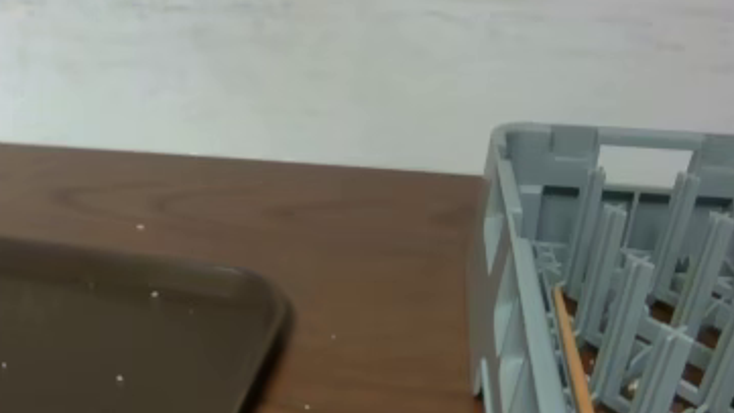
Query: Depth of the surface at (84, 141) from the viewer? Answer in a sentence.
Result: It's about 65.0 centimeters away.
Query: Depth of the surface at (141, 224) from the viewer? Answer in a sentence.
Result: It's about 51.3 centimeters away.
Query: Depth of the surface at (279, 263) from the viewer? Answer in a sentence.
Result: It's about 46.8 centimeters away.
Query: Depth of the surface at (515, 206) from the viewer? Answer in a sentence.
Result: It's about 33.9 centimeters away.
